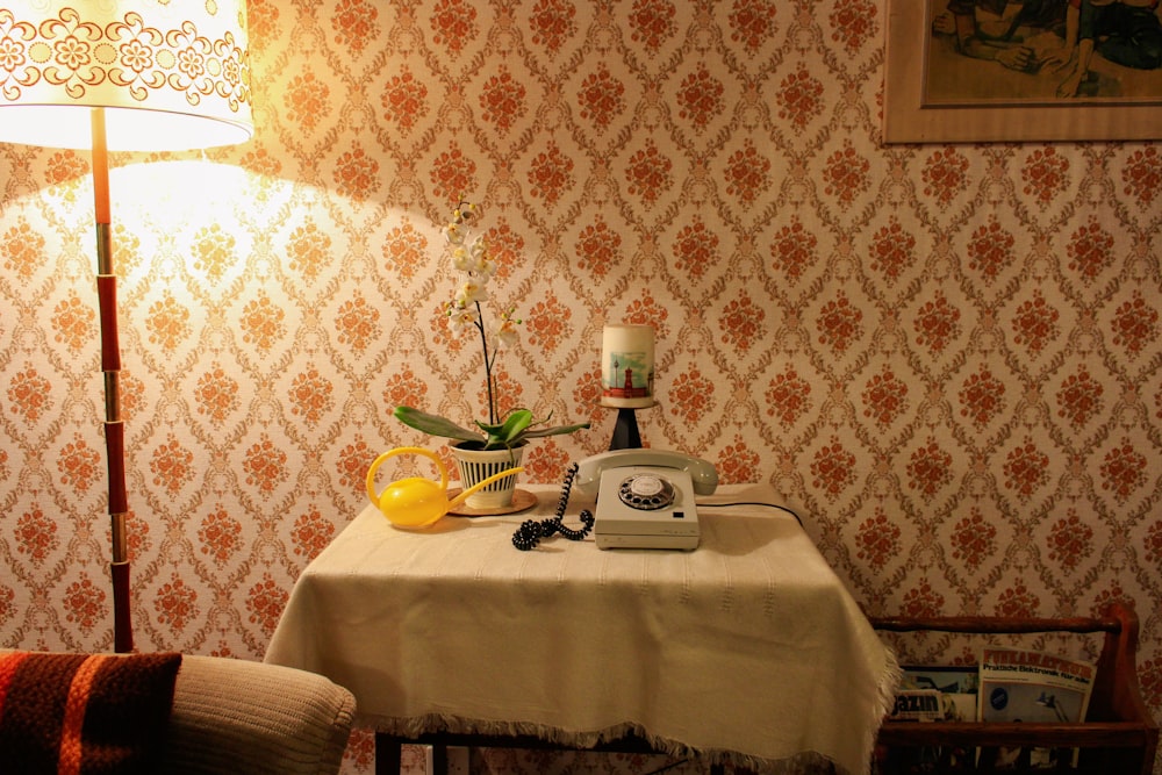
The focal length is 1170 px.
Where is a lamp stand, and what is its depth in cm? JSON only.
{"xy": [110, 387], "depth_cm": 198.9}
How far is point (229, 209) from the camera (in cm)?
223.4
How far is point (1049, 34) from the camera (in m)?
2.084
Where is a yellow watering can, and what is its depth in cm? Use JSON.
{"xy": [420, 492], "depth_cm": 194.3}
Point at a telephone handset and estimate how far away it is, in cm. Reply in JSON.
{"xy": [646, 497], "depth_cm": 188.7}
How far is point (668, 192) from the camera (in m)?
2.179
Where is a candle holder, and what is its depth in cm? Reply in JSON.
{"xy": [626, 379], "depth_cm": 203.1}
